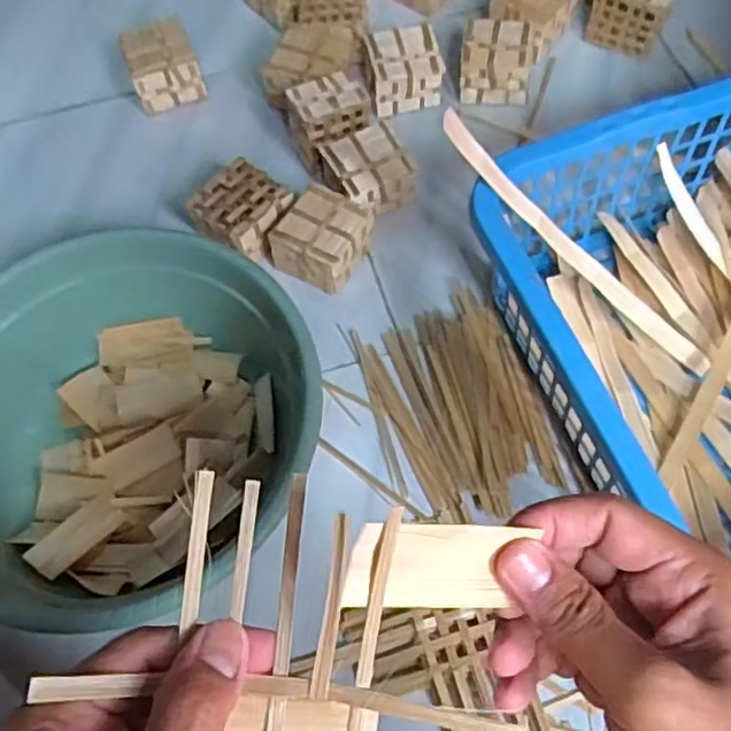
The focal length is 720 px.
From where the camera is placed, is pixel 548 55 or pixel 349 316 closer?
pixel 349 316

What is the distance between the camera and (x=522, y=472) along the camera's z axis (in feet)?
1.937

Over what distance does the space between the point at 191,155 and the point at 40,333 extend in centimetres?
26.5

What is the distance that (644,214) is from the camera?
671 mm

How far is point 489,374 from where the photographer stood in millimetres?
619

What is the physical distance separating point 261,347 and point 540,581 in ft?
1.258

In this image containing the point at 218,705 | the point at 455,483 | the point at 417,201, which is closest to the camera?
the point at 218,705

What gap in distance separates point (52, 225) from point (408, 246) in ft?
1.170

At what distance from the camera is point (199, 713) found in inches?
8.30

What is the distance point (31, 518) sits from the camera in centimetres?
57.1

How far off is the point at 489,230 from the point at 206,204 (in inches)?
10.72

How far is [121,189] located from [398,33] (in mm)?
323

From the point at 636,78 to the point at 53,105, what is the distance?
629mm

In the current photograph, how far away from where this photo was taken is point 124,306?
24.19 inches

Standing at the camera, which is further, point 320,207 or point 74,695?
point 320,207

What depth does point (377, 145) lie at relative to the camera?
26.62 inches

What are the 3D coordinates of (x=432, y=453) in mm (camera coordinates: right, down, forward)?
(56, 73, 596)

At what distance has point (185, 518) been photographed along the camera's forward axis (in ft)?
1.823

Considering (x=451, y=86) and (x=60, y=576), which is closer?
(x=60, y=576)

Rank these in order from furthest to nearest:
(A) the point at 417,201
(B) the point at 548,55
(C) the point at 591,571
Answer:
(B) the point at 548,55, (A) the point at 417,201, (C) the point at 591,571

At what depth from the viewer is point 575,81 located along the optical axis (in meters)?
0.776

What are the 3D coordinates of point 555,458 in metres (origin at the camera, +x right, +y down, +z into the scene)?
(0.156, 0.076, 0.590)

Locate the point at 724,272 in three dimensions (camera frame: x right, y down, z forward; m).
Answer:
(0.308, -0.079, 0.617)
